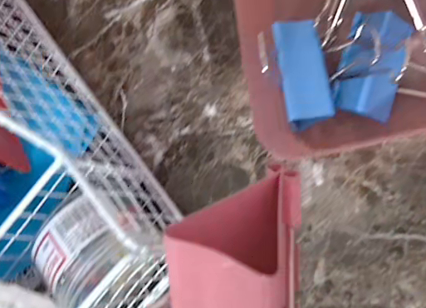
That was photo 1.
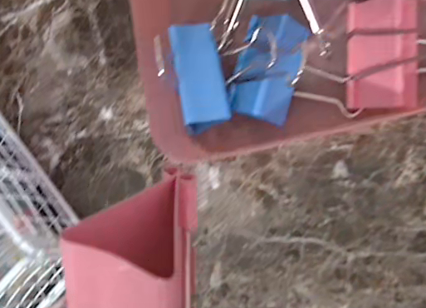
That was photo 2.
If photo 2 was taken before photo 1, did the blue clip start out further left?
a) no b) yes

b

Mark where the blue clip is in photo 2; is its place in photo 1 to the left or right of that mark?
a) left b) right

b

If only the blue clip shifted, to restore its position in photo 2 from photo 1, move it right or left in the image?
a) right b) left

b

